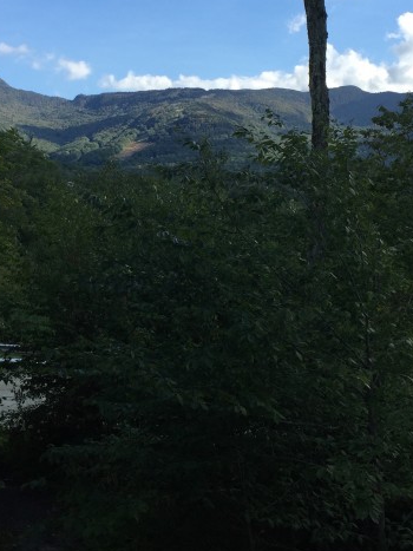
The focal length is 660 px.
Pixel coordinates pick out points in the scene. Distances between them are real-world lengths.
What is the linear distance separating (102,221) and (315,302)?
517 cm

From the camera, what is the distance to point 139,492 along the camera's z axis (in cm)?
731

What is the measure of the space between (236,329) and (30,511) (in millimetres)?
7320

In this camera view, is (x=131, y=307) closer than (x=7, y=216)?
Yes

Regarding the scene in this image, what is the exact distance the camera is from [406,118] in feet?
37.3

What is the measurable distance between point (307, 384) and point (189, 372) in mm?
1080

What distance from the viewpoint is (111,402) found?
22.7 ft

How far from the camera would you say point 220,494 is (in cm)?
773

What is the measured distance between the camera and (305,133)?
921cm

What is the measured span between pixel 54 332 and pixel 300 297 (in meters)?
5.44

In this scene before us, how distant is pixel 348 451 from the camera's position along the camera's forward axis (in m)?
6.51

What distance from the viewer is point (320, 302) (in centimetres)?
626

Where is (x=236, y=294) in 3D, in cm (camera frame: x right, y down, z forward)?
(27, 16, 605)

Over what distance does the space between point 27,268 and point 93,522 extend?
743cm

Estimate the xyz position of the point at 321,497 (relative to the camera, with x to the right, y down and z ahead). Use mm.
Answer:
(1109, 2097, 6659)

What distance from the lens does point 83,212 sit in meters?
13.1

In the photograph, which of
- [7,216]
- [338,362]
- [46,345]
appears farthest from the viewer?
[7,216]

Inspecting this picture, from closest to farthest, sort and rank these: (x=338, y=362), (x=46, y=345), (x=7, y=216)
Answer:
(x=338, y=362) → (x=46, y=345) → (x=7, y=216)

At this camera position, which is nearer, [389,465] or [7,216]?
[389,465]

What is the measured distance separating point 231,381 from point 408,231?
17.6 ft

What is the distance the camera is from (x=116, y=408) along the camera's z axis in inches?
265

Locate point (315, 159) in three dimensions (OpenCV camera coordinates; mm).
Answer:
(1170, -1241, 6938)

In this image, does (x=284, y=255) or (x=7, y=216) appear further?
(x=7, y=216)
